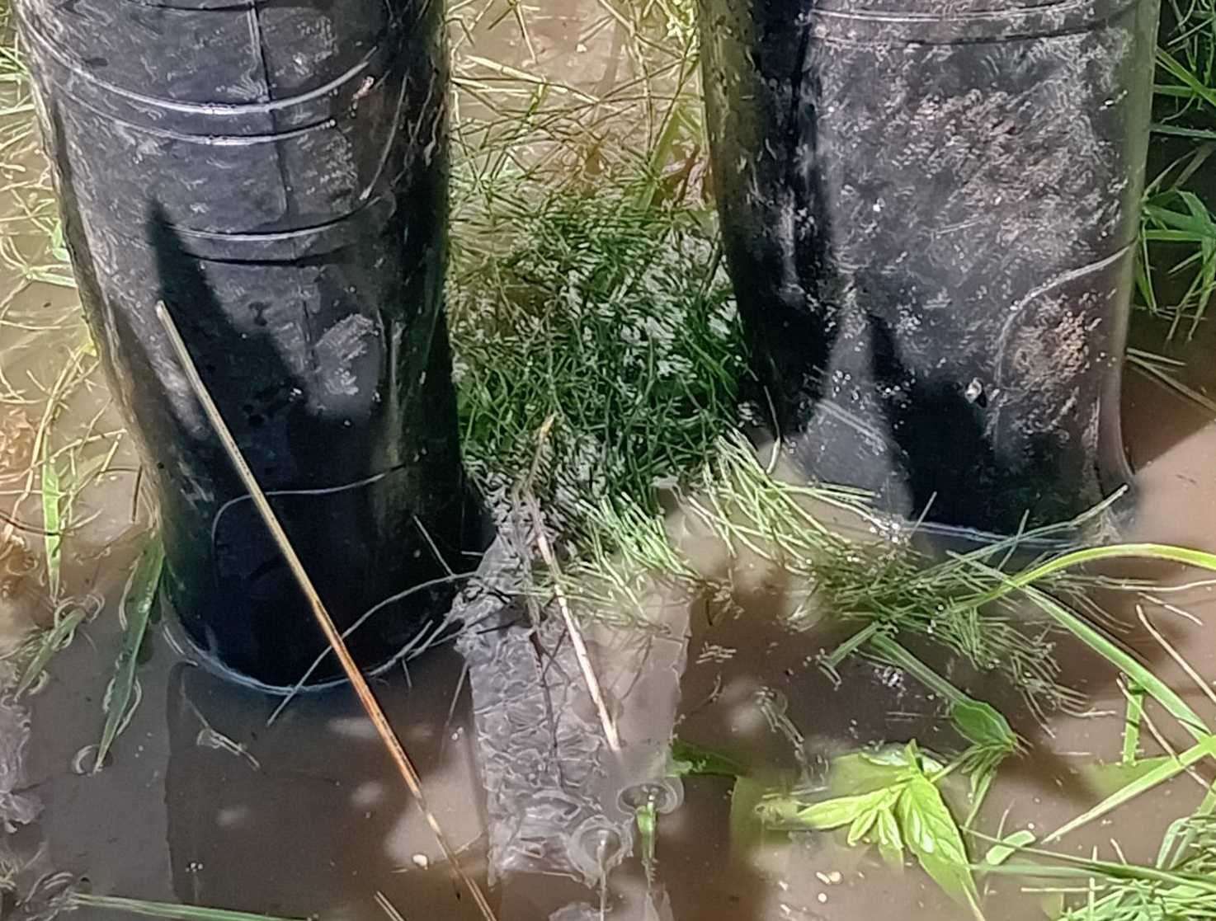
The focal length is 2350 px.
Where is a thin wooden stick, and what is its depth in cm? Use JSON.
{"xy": [568, 613], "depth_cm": 81.5}
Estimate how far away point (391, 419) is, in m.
0.758
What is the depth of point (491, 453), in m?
0.869
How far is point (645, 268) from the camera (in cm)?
91.9
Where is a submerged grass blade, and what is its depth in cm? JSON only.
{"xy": [131, 643], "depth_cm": 82.2}
